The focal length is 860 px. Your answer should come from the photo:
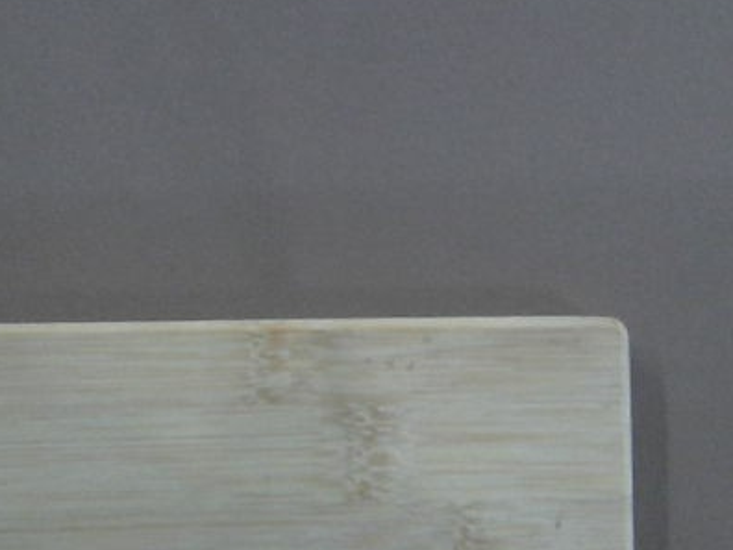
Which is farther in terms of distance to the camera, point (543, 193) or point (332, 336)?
point (543, 193)

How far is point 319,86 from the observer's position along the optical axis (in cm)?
18.4

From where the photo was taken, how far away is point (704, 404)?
0.600ft

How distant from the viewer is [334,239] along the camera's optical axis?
0.181 meters

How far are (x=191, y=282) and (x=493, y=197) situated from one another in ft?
0.216

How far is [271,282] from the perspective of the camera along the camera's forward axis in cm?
17.9

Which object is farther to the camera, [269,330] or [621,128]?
[621,128]

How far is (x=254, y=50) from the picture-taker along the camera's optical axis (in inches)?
7.24

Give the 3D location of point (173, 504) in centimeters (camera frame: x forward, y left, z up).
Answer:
(15.8, 3.6, -4.3)

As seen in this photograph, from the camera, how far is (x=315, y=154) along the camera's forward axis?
18.3 cm

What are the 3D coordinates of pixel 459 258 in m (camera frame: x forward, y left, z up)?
(0.182, -0.020, 0.003)

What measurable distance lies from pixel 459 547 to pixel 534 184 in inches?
3.02

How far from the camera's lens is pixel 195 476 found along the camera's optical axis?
0.521 feet

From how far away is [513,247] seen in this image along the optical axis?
0.183 metres

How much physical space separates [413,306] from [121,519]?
7.2 cm

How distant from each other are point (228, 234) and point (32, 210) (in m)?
0.041

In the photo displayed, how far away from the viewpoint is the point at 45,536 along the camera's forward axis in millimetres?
157

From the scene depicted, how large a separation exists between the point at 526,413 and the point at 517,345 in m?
0.013

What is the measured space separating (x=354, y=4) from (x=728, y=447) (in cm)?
12.3

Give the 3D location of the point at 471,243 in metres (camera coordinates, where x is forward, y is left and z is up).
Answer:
(0.183, -0.022, 0.007)
